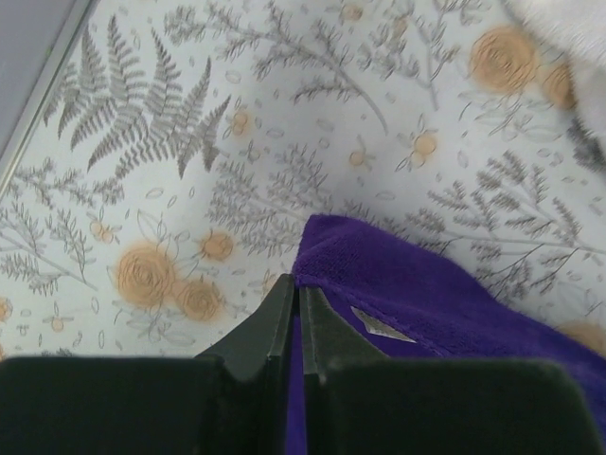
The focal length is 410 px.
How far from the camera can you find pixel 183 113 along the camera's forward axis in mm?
265

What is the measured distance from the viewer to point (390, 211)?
254 mm

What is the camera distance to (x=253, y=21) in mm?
256

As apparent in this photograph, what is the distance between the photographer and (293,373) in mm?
124

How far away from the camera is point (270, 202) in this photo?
26.3 centimetres

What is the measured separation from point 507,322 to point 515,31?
17.3 centimetres

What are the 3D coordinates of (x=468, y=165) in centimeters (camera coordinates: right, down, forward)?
(10.0, -3.8, 24.7)

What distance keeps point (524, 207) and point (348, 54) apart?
0.463ft

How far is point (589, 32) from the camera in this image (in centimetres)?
19.7

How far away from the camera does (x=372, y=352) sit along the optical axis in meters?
0.080

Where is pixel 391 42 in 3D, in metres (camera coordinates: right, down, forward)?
(0.054, -0.112, 0.247)

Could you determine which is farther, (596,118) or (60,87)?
(60,87)

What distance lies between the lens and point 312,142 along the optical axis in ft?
0.843

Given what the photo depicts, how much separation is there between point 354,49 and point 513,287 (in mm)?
176

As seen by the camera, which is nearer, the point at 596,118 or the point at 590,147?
the point at 596,118

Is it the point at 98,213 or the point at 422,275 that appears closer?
the point at 422,275

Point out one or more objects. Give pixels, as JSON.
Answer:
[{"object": "small sewn tag", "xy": [379, 325]}]

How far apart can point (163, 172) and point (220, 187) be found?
40 mm
